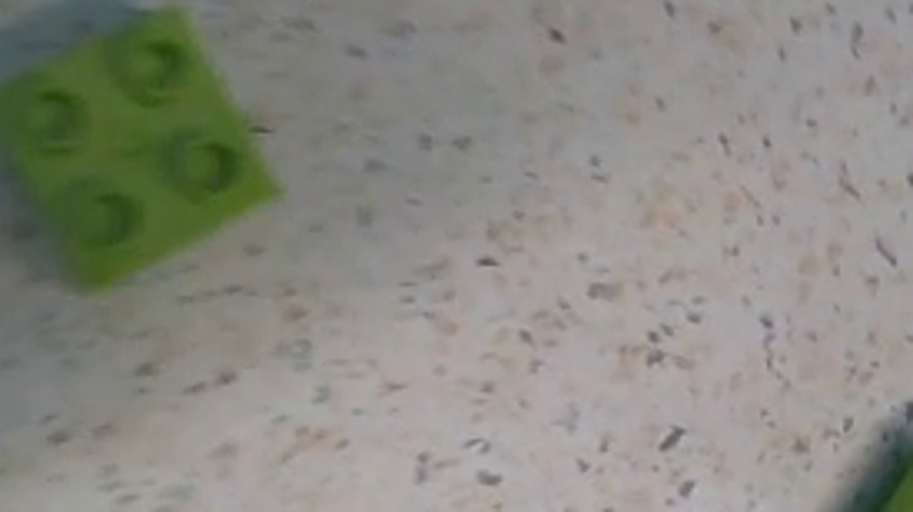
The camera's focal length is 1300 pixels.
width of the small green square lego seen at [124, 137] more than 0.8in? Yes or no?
yes
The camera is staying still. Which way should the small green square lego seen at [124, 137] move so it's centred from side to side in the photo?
right
